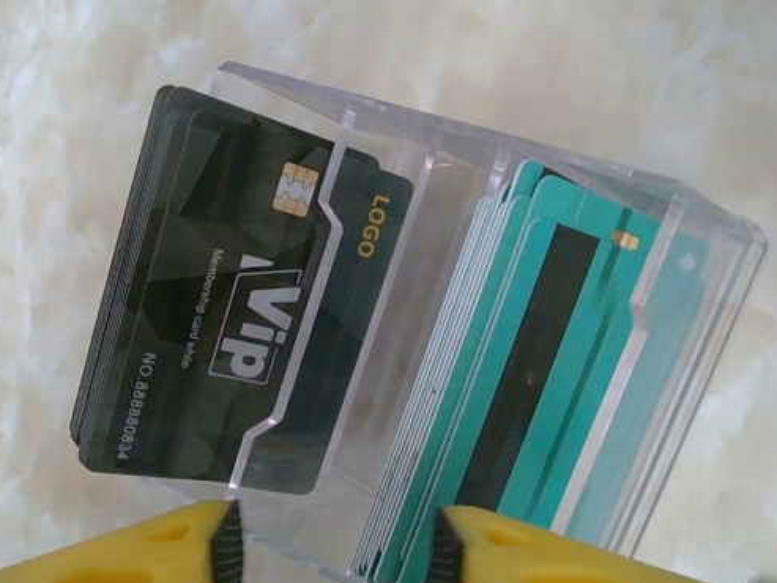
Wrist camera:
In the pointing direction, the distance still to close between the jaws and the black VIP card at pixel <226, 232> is 6.3cm.
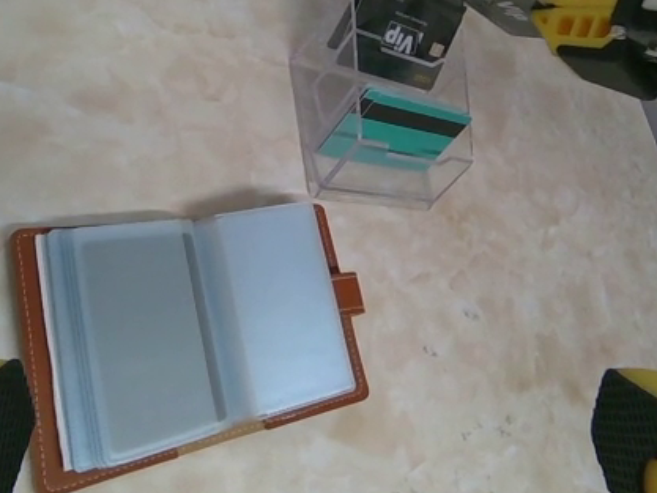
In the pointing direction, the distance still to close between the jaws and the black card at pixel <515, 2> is 25.8cm.
